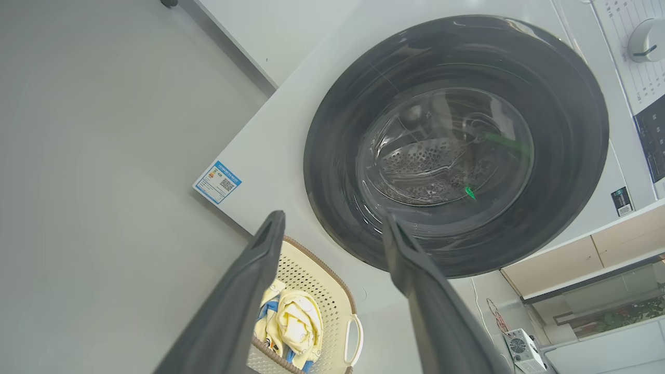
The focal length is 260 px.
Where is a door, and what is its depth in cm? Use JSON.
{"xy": [571, 124], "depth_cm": 36.5}
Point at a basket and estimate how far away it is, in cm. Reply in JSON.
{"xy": [337, 291], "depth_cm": 59.4}
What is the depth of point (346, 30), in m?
0.362
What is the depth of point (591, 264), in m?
3.082
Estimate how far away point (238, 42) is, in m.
0.981
